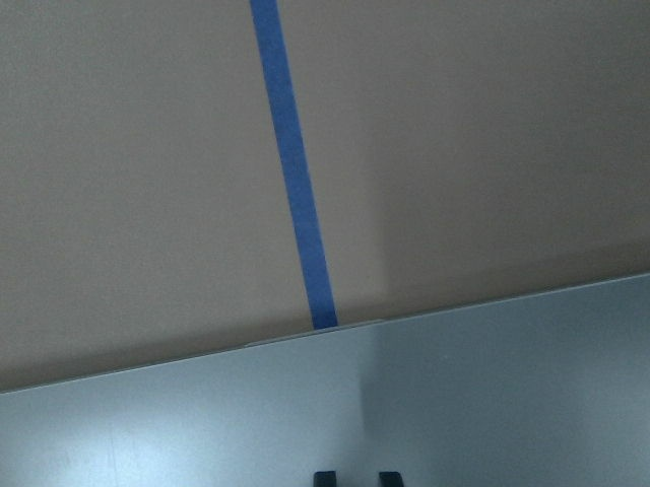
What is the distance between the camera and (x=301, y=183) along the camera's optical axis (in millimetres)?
186

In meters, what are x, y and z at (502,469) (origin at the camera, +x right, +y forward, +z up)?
(0.069, 0.182, -0.087)

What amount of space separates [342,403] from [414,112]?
0.380 feet

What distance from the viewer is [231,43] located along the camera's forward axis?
0.18 metres

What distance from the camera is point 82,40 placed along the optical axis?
18.3 cm

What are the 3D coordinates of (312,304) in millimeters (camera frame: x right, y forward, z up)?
(-5, 190, -24)

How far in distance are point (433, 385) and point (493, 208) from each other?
7.2 centimetres

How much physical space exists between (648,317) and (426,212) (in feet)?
0.30

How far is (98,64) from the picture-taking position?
0.18 metres

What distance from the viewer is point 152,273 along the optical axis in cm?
19.2

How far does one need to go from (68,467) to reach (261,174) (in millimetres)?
142

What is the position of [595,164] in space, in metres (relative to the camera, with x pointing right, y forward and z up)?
(0.103, 0.180, 0.031)

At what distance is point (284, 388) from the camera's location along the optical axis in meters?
0.18

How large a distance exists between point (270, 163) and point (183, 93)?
0.04 metres

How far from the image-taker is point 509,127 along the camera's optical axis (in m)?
0.18

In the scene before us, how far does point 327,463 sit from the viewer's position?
0.18 m

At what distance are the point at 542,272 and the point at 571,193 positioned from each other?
0.106 feet

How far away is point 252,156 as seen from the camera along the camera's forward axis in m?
0.18
